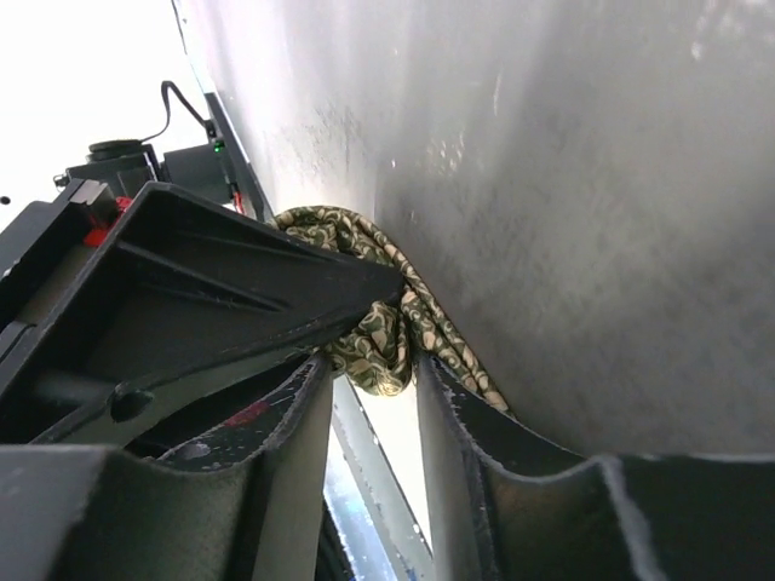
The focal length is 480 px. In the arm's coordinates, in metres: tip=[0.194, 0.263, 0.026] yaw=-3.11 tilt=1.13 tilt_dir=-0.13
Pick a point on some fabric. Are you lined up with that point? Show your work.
Fabric: pixel (375, 354)
Spot straight below the gripper: (424, 341)
Error right in the picture: about 0.006 m, ignoring height (the point only appears left of the landing spot because of the viewpoint)
Error up in the picture: about 0.010 m, ignoring height (the point only appears below the landing spot because of the viewpoint)
Picture right, in the arm's axes = (cos(yaw), sin(yaw)) = (cos(-3.11), sin(-3.11)) = (-1.000, -0.032)
Picture up, in the arm's axes = (-sin(yaw), cos(yaw)) = (0.032, -1.000)
Move = error right * picture right + error up * picture up = 0.006 * (-1.000, -0.032) + 0.010 * (0.032, -1.000) = (-0.006, -0.010) m
Target = tip + move = (0.194, 0.263) + (-0.006, -0.010) = (0.188, 0.253) m
Length of the move = sqrt((-0.006)^2 + (-0.010)^2) = 0.012 m
Lined up (within 0.02 m)? 0.012 < 0.02, so yes
